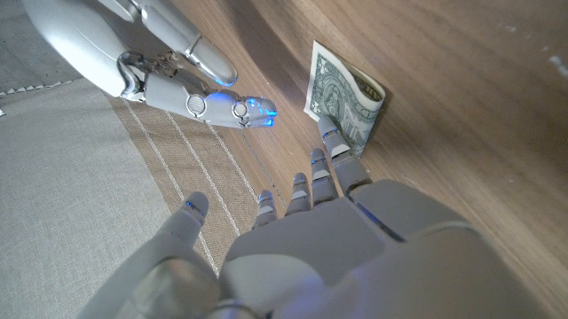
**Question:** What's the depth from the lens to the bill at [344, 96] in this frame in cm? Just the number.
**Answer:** 15.5

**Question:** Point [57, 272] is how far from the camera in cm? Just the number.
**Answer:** 57.8

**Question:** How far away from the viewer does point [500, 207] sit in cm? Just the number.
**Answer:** 10.3

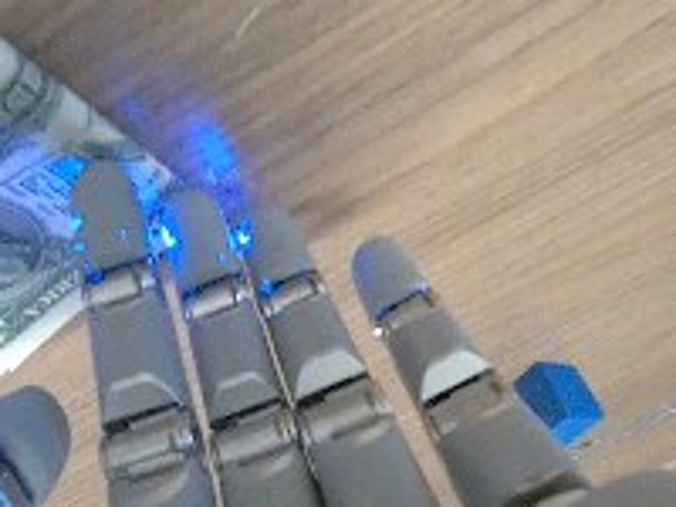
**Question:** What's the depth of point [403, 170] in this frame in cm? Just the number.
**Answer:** 20.4

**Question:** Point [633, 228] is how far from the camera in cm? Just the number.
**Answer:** 26.4

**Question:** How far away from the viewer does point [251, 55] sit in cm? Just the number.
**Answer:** 16.4

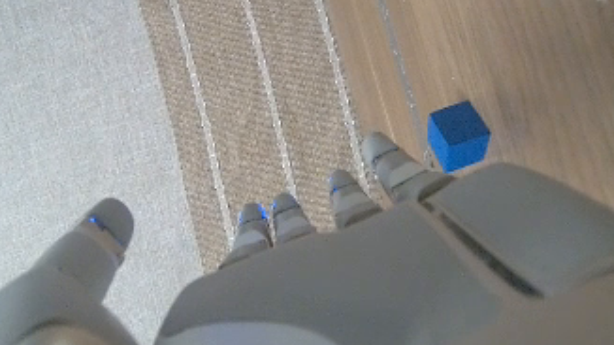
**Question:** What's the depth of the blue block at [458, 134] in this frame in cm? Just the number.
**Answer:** 24.8

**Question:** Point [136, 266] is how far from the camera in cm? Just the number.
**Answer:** 63.6

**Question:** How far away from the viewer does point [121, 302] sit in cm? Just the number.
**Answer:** 63.8

